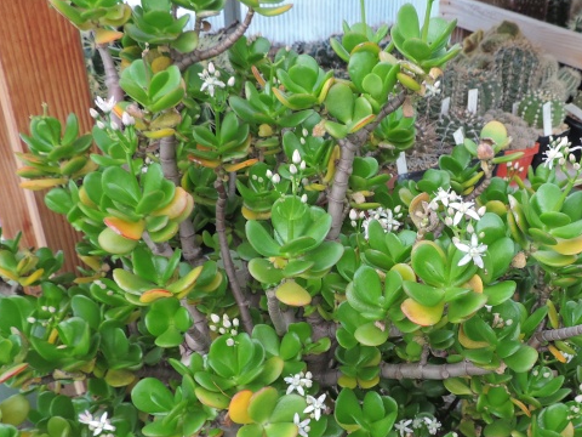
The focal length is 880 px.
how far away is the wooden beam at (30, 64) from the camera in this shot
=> ~87.0 centimetres
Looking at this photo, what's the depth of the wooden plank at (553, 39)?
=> ~177.0 centimetres
